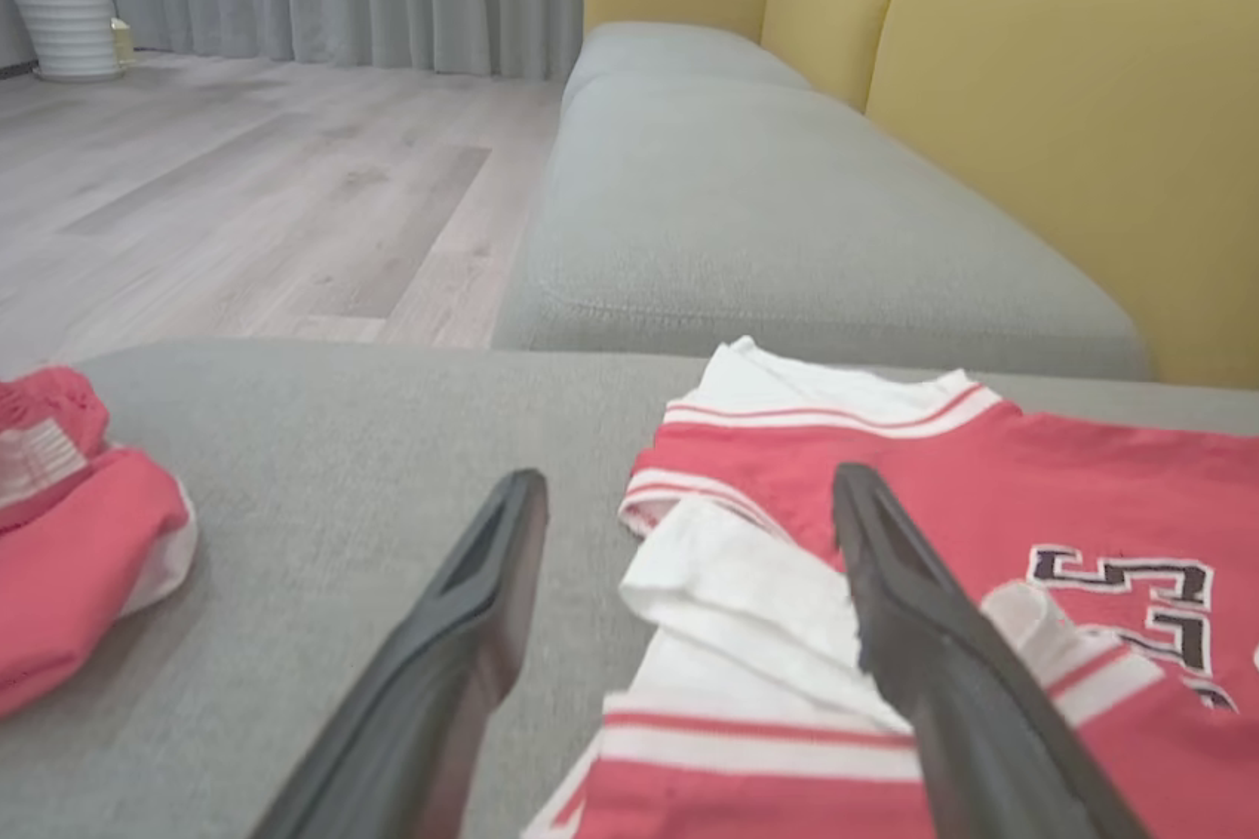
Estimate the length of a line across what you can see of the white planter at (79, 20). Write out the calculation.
Physical span ≈ 28.2 cm
Edges: (27, 27), (112, 16)
Span in pixels = √((112 - 27)² + (27 - 16)²) = 86 px
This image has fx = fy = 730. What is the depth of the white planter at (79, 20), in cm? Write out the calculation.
Distance = focal length · physical span / span in pixels = 730 · 28.2 / 86 = 239.4 cm
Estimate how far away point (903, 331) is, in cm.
57.3
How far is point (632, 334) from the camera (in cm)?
54.9
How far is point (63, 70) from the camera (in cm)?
251.8
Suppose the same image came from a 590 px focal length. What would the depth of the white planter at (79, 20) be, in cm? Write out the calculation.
Distance = focal length · physical span / span in pixels = 590 · 28.2 / 86 = 193.5 cm
